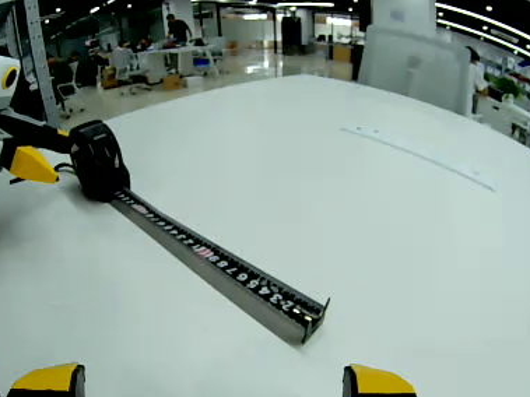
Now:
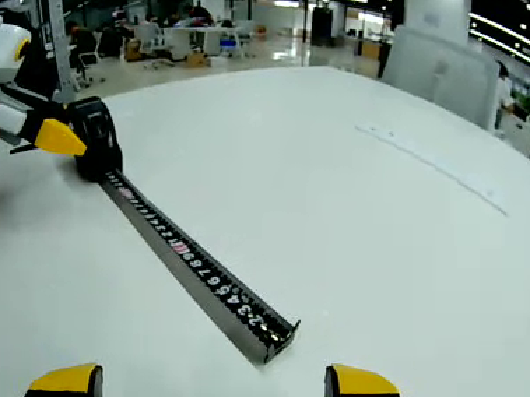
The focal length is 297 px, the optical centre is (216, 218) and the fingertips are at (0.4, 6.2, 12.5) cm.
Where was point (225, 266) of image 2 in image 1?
[250, 262]
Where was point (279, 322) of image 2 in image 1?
[310, 304]
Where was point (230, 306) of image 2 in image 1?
[263, 297]
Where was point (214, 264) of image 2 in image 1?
[239, 262]
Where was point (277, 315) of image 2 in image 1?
[307, 298]
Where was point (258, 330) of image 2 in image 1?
[292, 314]
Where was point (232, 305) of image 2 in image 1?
[265, 295]
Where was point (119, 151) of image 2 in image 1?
[126, 171]
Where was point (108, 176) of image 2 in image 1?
[118, 196]
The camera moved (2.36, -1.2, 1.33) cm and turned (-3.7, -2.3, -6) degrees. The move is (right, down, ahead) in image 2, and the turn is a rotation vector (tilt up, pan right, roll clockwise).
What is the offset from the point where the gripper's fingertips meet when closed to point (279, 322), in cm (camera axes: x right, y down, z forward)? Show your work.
Same point in image 1: (310, 304)
Lens distortion: small
Corrected for the turn = (310, 304) rotated by (3.7, 2.3, 6) degrees = (313, 294)
Parallax in x = 313 - 279 = 34 px
Pixels from centre = 313 - 216 = 97 px
Depth = (focal length * move right - pixels from centre * move ahead) / parallax = (297 * 2.36 - 97 * 1.33) / 34 = (700.92 - 129.01) / 34 = 571.91 / 34 = 16.8 cm
Right of the camera ~ 3.8 cm
Down from the camera ~ 6.3 cm
From the fingertips = (right, down, depth) - fingertips = (3.8, 6.3, 16.8) - (0.4, 6.2, 12.5) = (3.4, 0.1, 4.3) cm
Between the fingers? no
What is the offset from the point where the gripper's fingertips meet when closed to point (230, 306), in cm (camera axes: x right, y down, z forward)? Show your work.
Same point in image 1: (263, 297)
Lens distortion: small
Corrected for the turn = (263, 297) rotated by (3.7, 2.3, 6) degrees = (267, 282)
Parallax in x = 267 - 230 = 37 px
Pixels from centre = 267 - 216 = 51 px
Depth = (focal length * move right - pixels from centre * move ahead) / parallax = (297 * 2.36 - 51 * 1.33) / 37 = (700.92 - 67.83) / 37 = 633.09 / 37 = 17.1 cm
Right of the camera ~ 0.8 cm
Down from the camera ~ 5.3 cm
From the fingertips = (right, down, depth) - fingertips = (0.8, 5.3, 17.1) - (0.4, 6.2, 12.5) = (0.4, -0.9, 4.6) cm
Between the fingers? no
